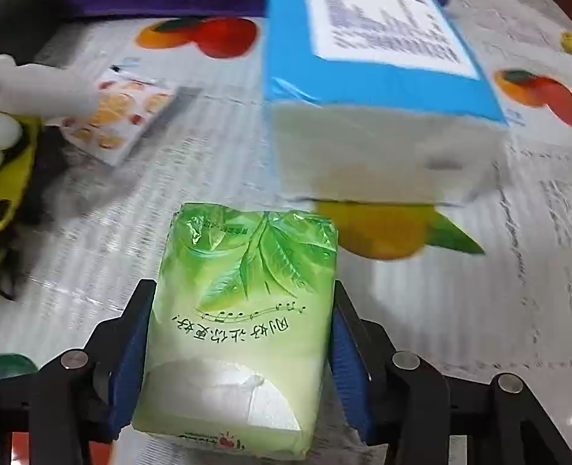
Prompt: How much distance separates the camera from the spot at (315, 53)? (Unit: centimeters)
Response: Roughly 11.5 cm

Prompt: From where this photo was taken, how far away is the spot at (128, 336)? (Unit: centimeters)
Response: Roughly 8.3 cm

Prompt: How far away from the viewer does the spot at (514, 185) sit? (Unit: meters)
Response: Roughly 0.163 m

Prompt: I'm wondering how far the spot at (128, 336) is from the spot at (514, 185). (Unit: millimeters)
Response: Roughly 182 mm

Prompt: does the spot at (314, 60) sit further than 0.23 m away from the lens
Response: No

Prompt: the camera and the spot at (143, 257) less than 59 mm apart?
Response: No

